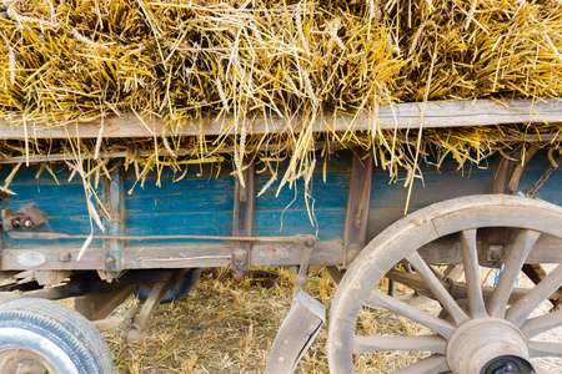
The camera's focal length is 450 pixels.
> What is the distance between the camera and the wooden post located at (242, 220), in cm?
around 168.8 cm
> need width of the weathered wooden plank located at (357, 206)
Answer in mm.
around 75 mm
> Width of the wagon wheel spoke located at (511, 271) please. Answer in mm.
around 57 mm
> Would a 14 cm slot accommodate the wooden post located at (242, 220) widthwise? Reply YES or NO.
YES
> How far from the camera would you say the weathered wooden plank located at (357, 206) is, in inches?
around 66.2 in
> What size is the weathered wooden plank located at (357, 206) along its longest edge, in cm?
around 42.6 cm
